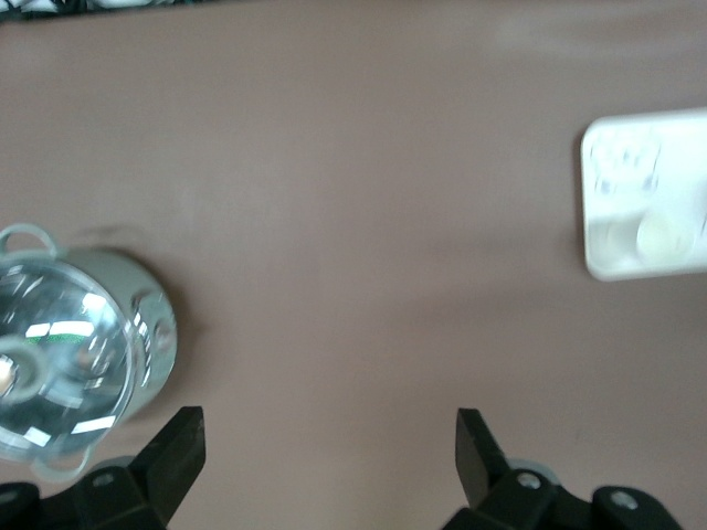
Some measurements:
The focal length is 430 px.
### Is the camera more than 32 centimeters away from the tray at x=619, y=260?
Yep

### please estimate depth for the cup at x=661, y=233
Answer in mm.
It's roughly 627 millimeters from the lens.

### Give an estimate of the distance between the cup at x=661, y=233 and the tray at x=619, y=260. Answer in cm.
Approximately 7.3 centimeters.

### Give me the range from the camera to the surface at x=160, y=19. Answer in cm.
58.6 centimeters from the camera.

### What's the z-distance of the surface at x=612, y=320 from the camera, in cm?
64.1 centimeters.

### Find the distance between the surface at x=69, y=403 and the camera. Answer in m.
The depth is 0.527 meters.

